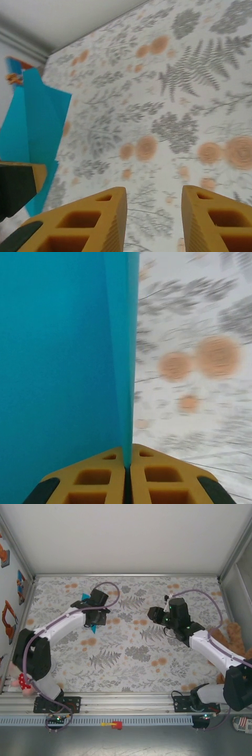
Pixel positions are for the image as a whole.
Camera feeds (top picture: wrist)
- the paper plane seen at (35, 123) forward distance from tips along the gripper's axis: 19 cm
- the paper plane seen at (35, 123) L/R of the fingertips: left
